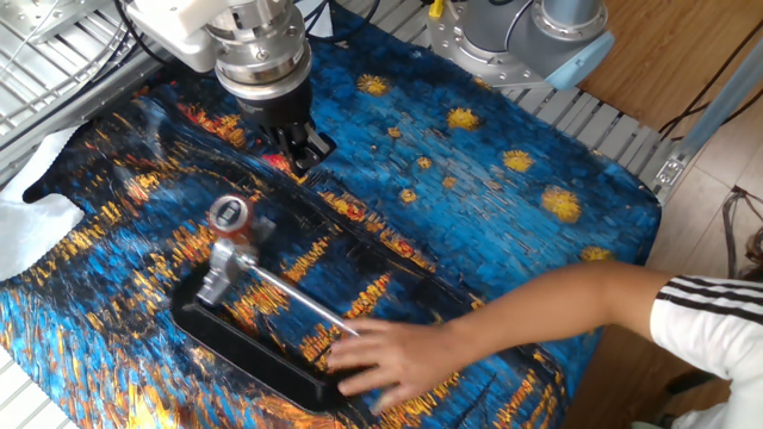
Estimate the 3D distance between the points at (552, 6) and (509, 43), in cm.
12.7
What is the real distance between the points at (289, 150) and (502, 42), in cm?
51.5
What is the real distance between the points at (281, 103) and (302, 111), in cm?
2.9
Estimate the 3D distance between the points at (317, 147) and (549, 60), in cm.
48.8
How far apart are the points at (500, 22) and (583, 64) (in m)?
0.158
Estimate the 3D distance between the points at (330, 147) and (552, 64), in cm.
47.8
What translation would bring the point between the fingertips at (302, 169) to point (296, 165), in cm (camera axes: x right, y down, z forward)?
-0.3, -0.3, -2.7
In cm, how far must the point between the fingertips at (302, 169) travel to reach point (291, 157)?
4.7
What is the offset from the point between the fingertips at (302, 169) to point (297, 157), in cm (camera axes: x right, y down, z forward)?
0.1, -0.9, -4.7
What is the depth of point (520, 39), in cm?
90.0
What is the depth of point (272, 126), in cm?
58.1
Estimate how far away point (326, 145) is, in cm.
56.0
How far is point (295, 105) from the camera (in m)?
0.520
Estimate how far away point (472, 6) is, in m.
0.946
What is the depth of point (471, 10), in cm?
95.4
